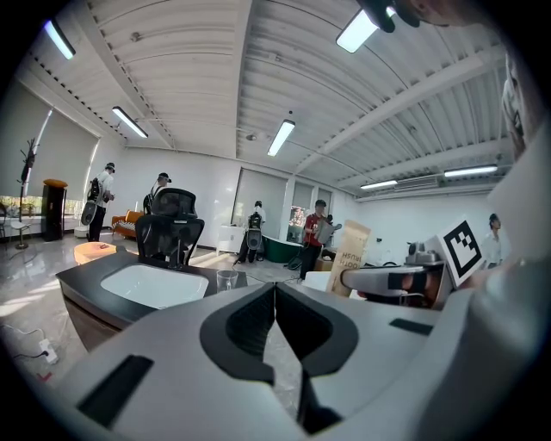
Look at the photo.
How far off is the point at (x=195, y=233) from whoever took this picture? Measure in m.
About 0.924 meters.

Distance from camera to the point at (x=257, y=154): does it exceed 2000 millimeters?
Yep

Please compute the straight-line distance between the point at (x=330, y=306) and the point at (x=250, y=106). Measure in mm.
2606 millimeters or so.

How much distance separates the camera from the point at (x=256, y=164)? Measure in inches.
It's 151.6 inches away.

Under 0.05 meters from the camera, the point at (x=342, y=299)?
Nope

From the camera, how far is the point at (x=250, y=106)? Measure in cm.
Maybe 173.5 centimeters.

